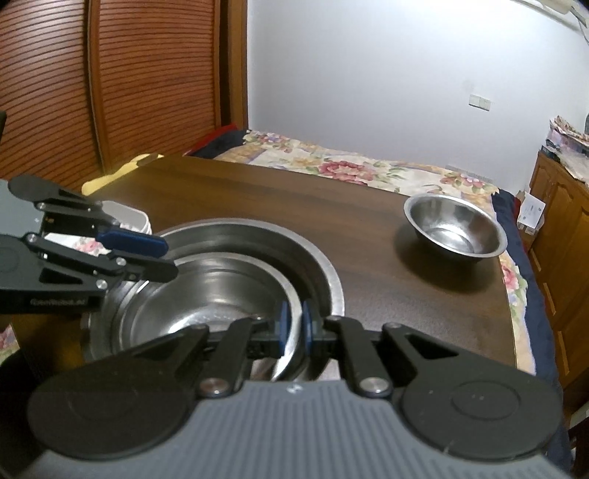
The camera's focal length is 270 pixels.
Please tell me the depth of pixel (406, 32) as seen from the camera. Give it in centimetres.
138.3 cm

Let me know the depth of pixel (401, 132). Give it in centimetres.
183.8 cm

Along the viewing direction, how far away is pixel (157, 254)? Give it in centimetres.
17.3 cm

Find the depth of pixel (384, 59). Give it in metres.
1.579 m

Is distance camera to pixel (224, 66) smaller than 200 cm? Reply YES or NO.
YES

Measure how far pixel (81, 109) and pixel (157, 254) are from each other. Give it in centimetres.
94.8 cm

